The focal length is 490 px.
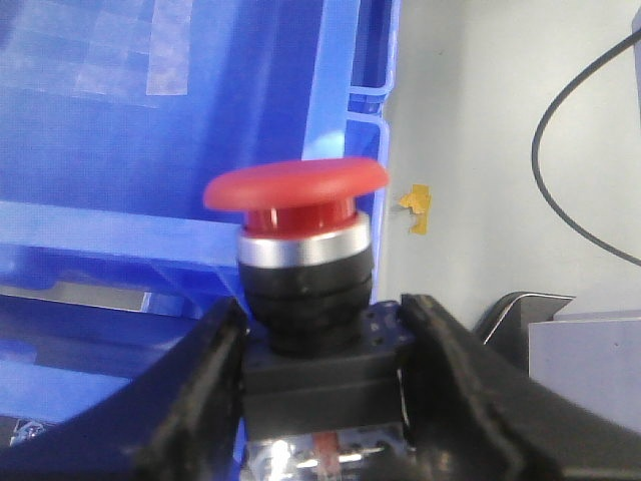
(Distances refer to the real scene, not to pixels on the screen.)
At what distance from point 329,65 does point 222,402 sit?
0.143 metres

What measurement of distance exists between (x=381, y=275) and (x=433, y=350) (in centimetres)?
104.8

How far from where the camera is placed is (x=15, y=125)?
1.190 feet

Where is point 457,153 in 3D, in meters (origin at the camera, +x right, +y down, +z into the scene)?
(0.340, -0.161, 1.233)

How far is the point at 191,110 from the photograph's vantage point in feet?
1.225

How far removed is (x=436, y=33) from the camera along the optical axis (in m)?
1.374

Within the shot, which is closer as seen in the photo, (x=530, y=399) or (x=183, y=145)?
(x=530, y=399)

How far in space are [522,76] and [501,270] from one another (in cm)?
53.7

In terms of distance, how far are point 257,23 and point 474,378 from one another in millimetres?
380

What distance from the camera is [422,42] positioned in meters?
1.368

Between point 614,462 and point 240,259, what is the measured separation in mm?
72

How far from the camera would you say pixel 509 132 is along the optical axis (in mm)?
1240

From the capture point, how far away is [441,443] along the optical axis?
0.091m

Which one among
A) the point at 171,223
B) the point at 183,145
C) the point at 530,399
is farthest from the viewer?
the point at 183,145

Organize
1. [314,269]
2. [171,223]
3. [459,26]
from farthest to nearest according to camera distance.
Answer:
[459,26]
[171,223]
[314,269]

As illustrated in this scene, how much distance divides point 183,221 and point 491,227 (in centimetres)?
107.6

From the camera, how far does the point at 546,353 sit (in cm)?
82.1

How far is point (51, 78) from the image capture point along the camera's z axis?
1.243ft

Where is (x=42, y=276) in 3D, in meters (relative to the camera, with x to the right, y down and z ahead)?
(-0.112, 0.023, 0.199)

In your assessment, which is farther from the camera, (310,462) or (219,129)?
(219,129)

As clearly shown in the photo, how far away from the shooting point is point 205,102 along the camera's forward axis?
1.234 ft

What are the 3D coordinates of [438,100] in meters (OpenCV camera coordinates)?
(0.308, -0.310, 1.298)

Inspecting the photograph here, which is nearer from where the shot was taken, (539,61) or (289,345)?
(289,345)
